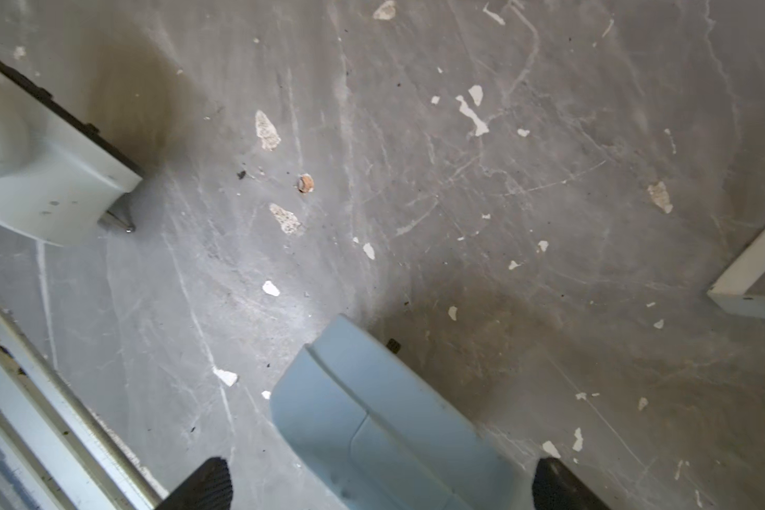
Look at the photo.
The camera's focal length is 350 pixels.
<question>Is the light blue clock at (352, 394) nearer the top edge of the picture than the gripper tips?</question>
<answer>yes</answer>
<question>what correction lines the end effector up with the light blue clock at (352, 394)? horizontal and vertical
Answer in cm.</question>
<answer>0.7 cm to the left; 1.6 cm up</answer>
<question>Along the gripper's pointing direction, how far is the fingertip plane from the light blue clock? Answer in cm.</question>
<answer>1.2 cm</answer>
